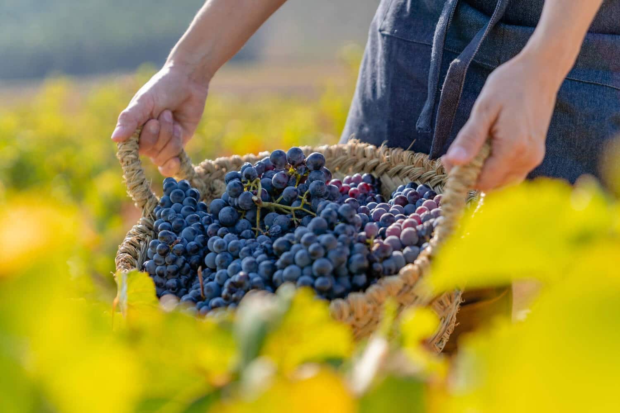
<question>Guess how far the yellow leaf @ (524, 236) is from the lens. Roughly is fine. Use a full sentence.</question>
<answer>The range from the camera to the yellow leaf @ (524, 236) is 477 millimetres.</answer>
